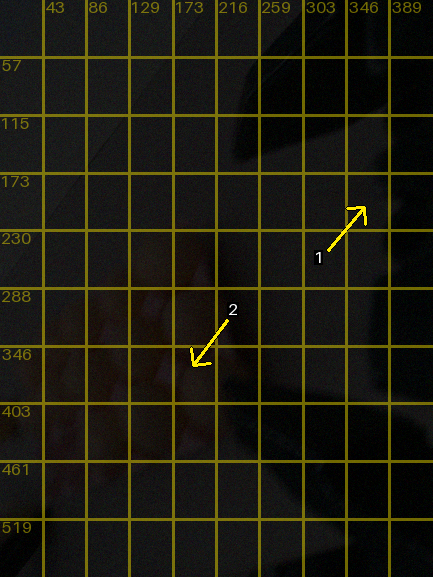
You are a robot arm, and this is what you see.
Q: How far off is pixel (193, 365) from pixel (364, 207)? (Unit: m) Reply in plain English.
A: 0.12 metres or so.
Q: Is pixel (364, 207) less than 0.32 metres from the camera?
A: yes
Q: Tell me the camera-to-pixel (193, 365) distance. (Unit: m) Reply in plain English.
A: Estimated at 0.19 metres.
